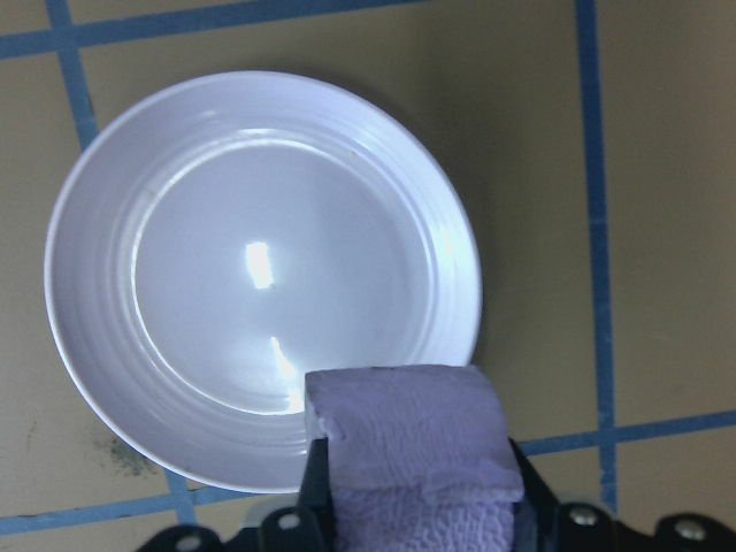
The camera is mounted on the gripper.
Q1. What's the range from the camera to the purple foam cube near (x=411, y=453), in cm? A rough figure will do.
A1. about 14 cm

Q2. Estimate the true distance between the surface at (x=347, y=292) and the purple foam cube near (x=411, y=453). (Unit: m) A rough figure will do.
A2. about 0.14 m

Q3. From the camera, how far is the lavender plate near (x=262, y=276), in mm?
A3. about 265 mm

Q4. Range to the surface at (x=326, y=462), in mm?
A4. about 137 mm

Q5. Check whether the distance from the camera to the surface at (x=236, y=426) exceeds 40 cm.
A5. no

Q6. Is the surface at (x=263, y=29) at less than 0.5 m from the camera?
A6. yes

